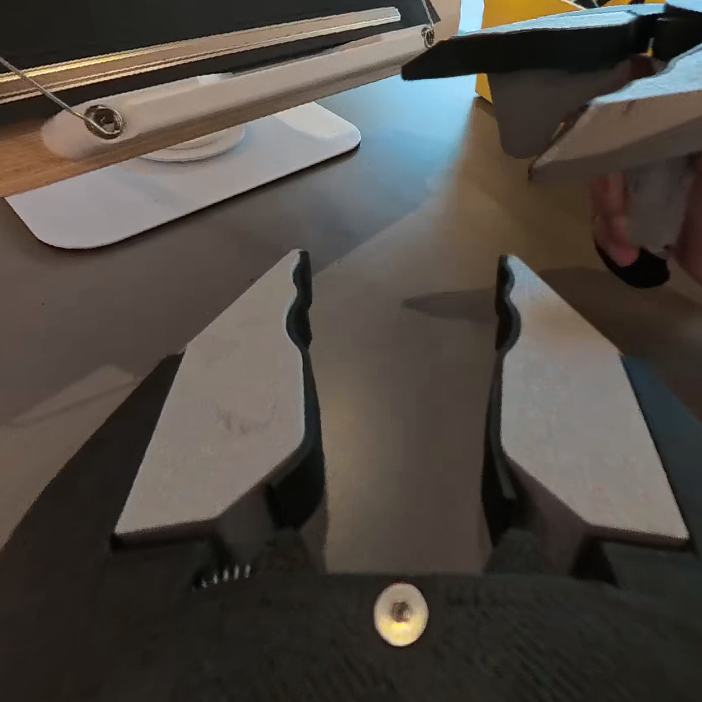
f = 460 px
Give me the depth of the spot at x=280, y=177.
~303 millimeters.

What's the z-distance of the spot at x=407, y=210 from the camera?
~292 millimeters.

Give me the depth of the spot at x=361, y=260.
~261 millimeters.

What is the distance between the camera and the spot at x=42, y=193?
~282 millimeters.

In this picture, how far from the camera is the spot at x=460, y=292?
~247 millimeters.

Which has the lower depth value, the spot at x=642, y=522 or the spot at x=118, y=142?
The spot at x=642, y=522.

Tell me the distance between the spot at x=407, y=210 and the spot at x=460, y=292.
~80 millimeters.

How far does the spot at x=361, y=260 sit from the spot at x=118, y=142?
~132 millimeters.

